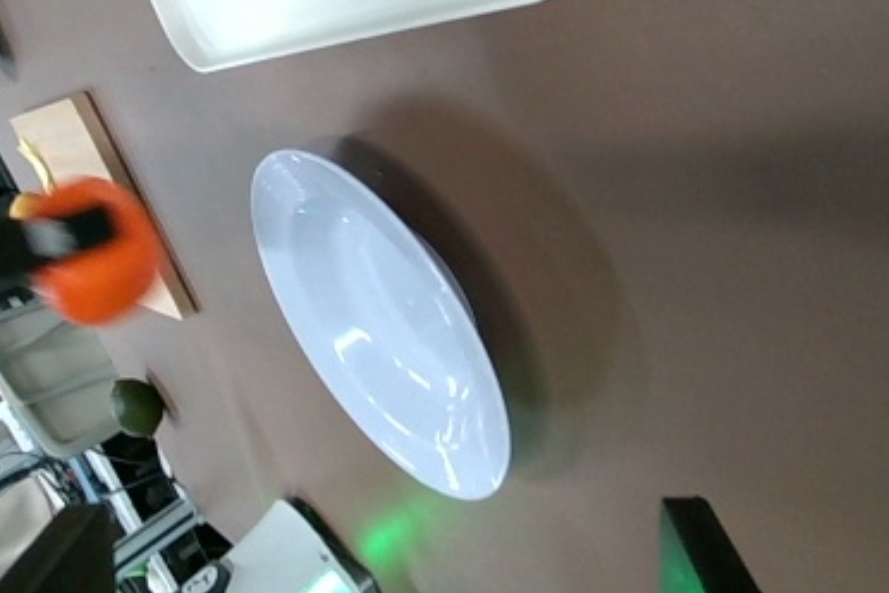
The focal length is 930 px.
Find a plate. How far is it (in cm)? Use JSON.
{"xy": [374, 304], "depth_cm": 56.5}
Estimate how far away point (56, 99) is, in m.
0.965
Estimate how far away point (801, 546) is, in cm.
36.5
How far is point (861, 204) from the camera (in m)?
0.273
